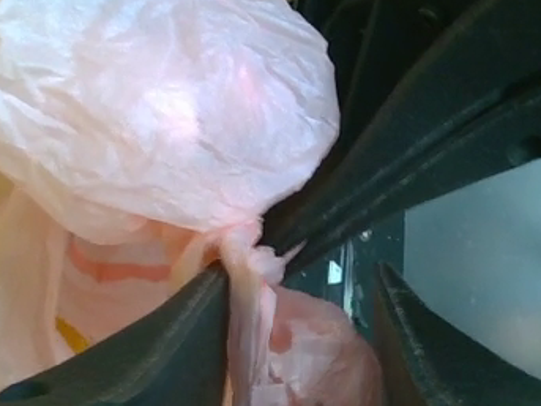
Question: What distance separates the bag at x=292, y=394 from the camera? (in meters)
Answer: The camera is 0.149 m from the bag at x=292, y=394.

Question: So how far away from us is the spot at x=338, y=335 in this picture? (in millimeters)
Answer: The depth is 156 mm.

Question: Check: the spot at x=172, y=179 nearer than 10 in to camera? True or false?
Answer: True

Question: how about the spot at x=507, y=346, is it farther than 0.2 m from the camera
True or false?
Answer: True

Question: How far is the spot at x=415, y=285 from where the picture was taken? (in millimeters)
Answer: It's about 479 mm away.

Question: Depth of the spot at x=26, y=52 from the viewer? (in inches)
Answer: Looks like 5.4 in.

